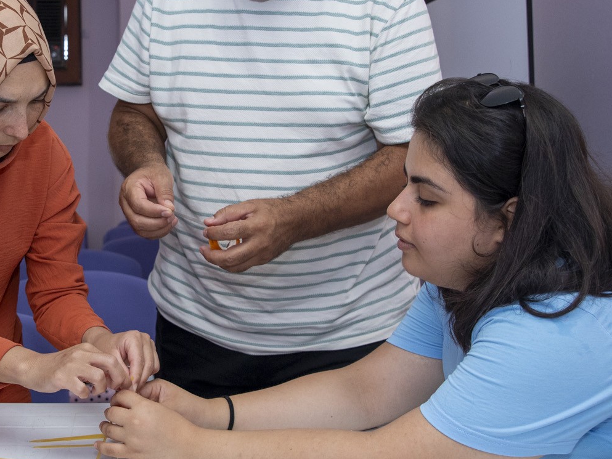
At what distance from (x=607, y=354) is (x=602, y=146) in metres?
2.54

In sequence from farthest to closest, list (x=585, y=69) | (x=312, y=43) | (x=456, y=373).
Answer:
(x=585, y=69) → (x=312, y=43) → (x=456, y=373)

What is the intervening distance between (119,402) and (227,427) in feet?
0.76

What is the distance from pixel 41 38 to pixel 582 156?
91 centimetres

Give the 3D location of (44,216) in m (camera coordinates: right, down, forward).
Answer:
(-0.51, -0.02, 1.82)

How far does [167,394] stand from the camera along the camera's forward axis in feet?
5.12

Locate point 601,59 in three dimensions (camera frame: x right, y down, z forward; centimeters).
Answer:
(103, -61, 365)

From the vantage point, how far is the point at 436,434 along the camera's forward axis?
1.28m

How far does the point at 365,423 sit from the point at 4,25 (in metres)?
0.90

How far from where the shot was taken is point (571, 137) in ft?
4.51

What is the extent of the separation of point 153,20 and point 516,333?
110 cm

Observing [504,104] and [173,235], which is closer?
[504,104]

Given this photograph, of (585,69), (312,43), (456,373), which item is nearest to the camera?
(456,373)

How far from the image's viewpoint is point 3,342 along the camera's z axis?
153cm

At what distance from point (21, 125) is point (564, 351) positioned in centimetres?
92

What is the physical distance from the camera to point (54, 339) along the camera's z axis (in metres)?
1.81

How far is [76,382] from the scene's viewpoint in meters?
1.48

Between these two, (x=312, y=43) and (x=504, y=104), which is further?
(x=312, y=43)

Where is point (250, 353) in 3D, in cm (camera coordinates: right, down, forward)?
(-12, 25, 196)

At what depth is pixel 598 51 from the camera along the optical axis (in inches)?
145

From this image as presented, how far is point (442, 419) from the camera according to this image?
128 cm

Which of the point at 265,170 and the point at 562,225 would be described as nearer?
the point at 562,225

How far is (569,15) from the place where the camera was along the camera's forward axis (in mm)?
3870
